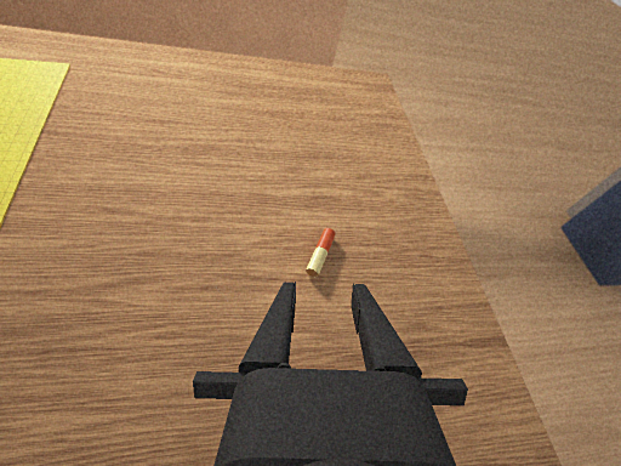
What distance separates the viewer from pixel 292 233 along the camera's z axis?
283 mm

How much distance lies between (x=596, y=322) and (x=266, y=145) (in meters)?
1.292

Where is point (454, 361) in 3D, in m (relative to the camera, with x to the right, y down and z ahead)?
(0.104, 0.092, 0.242)

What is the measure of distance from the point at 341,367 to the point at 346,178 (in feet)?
0.594

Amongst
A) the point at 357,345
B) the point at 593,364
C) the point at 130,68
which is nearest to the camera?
the point at 357,345

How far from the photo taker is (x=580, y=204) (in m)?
1.347

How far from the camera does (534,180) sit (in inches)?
59.02

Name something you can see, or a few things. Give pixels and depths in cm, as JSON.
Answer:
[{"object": "battery", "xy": [320, 253], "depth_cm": 26.4}]

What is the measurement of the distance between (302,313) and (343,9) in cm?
71.9

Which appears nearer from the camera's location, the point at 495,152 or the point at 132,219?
the point at 132,219

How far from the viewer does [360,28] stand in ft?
6.963

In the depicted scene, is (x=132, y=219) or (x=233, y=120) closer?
(x=132, y=219)

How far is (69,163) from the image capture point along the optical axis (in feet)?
0.931

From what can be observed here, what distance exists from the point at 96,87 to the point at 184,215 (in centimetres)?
19.4

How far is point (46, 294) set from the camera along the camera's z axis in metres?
0.218

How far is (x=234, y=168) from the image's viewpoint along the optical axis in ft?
1.035

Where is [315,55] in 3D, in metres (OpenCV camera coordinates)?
(0.013, -0.418, 0.789)

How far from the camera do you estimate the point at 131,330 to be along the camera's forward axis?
0.704ft
